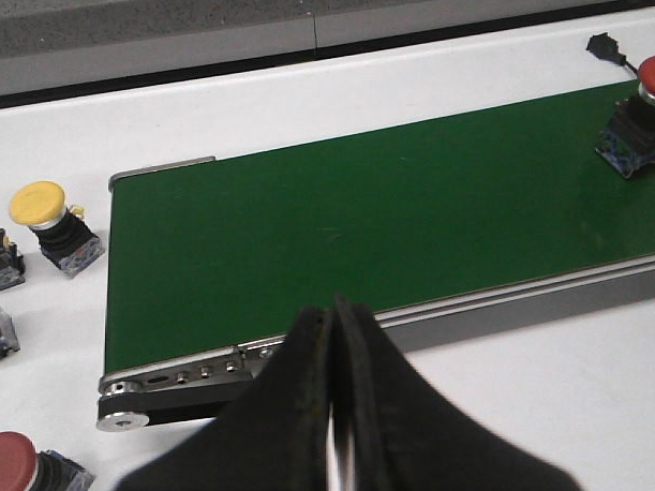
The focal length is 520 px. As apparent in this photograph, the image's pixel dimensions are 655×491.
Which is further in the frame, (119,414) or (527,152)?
(527,152)

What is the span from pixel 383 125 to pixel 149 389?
0.314 meters

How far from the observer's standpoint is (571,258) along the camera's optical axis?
0.328 metres

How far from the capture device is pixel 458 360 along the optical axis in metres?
0.371

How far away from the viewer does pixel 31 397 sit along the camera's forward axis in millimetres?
370

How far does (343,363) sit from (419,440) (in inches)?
1.36

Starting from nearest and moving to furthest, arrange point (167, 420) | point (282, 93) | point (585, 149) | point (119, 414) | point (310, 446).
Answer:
point (310, 446) → point (119, 414) → point (167, 420) → point (585, 149) → point (282, 93)

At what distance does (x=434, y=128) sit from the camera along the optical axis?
39.6 centimetres

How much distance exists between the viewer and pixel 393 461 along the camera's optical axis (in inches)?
2.45

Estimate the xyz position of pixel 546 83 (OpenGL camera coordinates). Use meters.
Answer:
(0.217, 0.162, -0.518)

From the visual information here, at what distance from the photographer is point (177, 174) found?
38.4 centimetres

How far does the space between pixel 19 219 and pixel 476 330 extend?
32.7cm

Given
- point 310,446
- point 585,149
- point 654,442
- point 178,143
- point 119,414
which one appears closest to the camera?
point 310,446

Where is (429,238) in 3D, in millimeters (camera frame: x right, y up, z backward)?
(66, 5, -343)

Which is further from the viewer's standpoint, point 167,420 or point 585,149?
point 585,149

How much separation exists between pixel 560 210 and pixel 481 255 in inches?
2.58

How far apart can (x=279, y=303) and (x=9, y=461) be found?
6.26 inches

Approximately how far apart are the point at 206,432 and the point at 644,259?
0.335m

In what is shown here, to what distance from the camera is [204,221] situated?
1.181ft

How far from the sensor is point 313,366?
0.089 metres

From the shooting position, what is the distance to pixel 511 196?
14.05 inches

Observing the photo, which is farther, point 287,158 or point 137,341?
point 287,158

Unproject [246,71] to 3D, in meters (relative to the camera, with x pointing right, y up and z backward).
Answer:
(-0.087, 0.185, -0.552)
